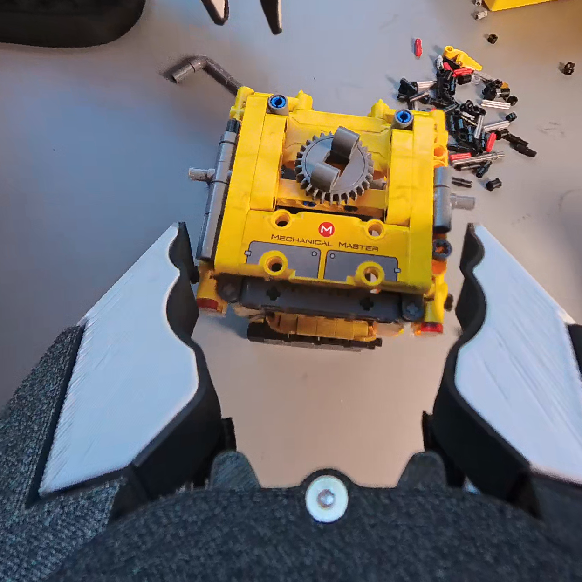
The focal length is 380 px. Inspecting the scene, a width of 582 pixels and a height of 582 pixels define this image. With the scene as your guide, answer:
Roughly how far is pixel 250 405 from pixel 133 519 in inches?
6.45

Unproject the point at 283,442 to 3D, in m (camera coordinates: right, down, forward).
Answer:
(-0.002, 0.079, 0.211)

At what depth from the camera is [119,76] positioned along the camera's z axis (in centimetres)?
27.0

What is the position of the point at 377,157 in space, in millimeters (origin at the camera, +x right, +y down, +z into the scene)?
(34, -52, 137)

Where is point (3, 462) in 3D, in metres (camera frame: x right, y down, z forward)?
(-0.045, 0.026, 0.068)

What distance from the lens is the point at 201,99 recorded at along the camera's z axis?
26.7cm

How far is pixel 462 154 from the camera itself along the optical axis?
0.25 m

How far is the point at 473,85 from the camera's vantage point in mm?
278

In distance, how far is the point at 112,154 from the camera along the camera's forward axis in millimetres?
254

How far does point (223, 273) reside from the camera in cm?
13.4

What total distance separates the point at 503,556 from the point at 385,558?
0.048 feet

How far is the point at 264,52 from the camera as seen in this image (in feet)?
0.92

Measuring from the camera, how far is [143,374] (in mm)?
79

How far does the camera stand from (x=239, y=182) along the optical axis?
133 millimetres
